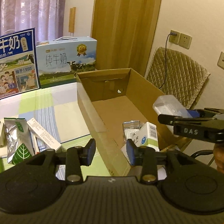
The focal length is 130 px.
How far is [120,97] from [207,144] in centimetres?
69.0

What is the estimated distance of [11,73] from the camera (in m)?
0.396

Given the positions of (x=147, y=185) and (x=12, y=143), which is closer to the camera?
(x=147, y=185)

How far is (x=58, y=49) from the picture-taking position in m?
0.451

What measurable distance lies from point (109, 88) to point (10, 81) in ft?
1.409

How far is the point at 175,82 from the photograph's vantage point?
2.387 feet

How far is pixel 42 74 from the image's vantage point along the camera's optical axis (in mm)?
482

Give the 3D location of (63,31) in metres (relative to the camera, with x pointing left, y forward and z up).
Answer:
(0.527, 1.115, 0.869)

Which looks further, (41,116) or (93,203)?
(41,116)

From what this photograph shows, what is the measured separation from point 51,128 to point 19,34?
0.379 metres

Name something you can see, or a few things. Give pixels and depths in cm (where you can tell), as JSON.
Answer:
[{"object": "checked tablecloth", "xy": [52, 103], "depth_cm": 45.7}, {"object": "white-green medicine carton", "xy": [149, 136]}, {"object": "long white carton", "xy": [43, 133], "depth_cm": 29.8}, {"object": "silvery packet", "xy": [18, 134], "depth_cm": 27.4}, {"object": "open cardboard box", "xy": [87, 96], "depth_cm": 30.3}]

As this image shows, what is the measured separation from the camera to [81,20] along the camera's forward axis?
2.194 ft

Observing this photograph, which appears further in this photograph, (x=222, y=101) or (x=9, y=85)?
(x=222, y=101)

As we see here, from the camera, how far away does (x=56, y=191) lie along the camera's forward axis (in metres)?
0.047

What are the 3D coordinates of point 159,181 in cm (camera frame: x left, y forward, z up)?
(-2.5, 5.8, -3.7)

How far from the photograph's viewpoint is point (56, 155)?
0.092m

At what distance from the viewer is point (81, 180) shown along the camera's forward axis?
0.199 ft

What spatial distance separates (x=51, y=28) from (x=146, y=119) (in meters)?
1.304
